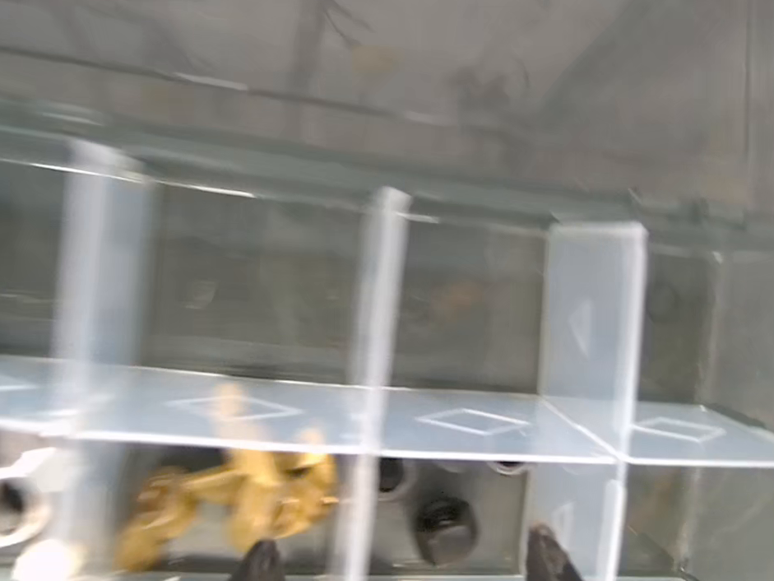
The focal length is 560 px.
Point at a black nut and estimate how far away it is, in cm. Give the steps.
Pixel: (447, 520)
Opposite edges: (414, 531), (477, 531)
Span in the image = 477 - 414 = 63 px
True span: about 2.2 cm
Distance from the camera = focal length * true span / span in the image = 560 * 2.2 / 63 = 19.6 cm
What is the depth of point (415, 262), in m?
0.201
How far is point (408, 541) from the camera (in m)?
0.204
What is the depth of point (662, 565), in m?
0.226
